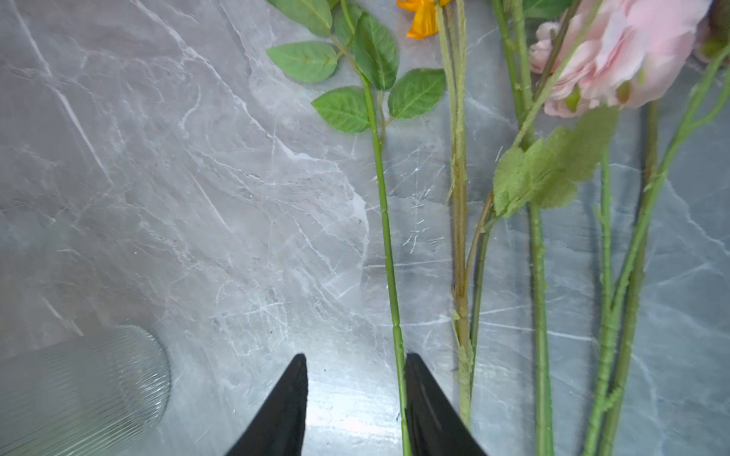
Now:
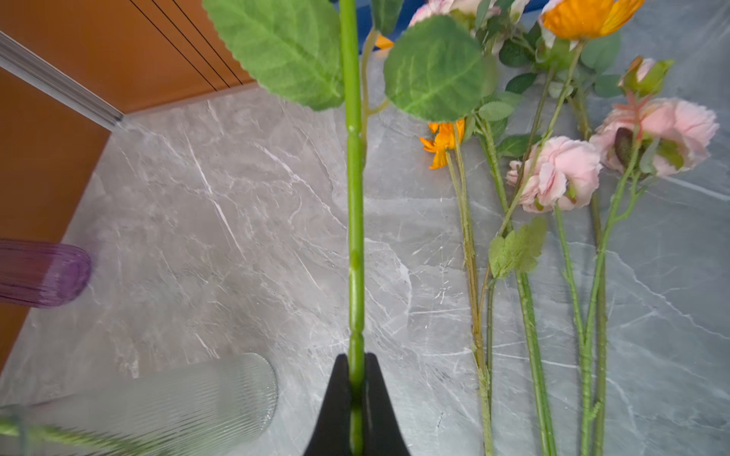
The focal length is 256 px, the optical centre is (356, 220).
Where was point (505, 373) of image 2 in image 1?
[494, 349]
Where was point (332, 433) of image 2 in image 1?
on the gripper
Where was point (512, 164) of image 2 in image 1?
[542, 30]
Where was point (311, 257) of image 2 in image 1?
[217, 182]
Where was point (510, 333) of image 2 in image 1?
[506, 295]
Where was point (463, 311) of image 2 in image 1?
[442, 263]
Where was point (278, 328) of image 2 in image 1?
[168, 288]
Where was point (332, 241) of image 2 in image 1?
[249, 158]
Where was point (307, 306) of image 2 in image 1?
[211, 257]
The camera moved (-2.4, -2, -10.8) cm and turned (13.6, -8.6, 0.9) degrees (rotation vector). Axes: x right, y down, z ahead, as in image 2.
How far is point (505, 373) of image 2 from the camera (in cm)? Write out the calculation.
Same point in image 1: (494, 349)
Lens distortion: small, but non-square pixels can throw off triangulation
Depth ≈ 23.6 cm
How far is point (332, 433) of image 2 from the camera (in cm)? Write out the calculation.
Same point in image 1: it moves with the camera, so can't triangulate
Depth ≈ 6.1 cm
